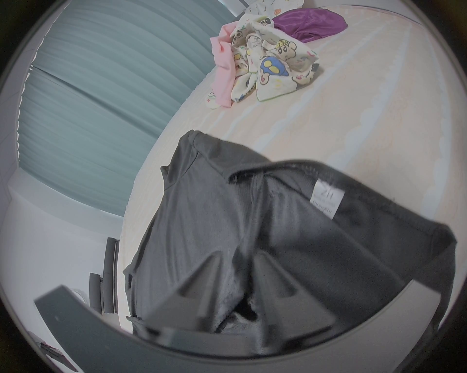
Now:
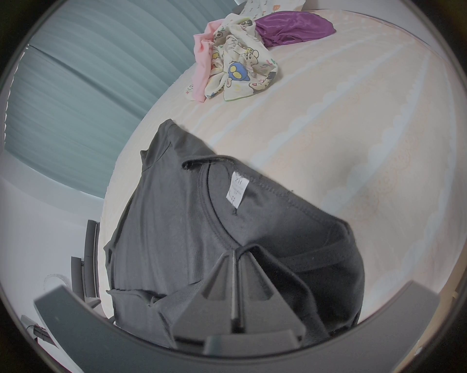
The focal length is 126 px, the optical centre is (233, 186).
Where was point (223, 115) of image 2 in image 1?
[264, 116]
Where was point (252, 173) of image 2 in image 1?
[348, 181]
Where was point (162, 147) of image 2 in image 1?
[186, 160]
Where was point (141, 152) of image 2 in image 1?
[162, 168]
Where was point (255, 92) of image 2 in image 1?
[298, 87]
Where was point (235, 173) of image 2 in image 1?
[321, 184]
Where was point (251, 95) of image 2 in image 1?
[293, 91]
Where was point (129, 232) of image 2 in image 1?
[152, 259]
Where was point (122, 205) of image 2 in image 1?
[142, 226]
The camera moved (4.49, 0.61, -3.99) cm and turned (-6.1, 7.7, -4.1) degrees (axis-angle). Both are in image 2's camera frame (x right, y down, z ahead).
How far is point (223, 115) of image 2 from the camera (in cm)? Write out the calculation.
In image 1: (264, 116)
Lens distortion: too large to triangulate
Estimated depth ≈ 18.6 cm
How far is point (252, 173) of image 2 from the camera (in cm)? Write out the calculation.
In image 1: (348, 181)
Lens distortion: too large to triangulate
Estimated depth ≈ 11.0 cm
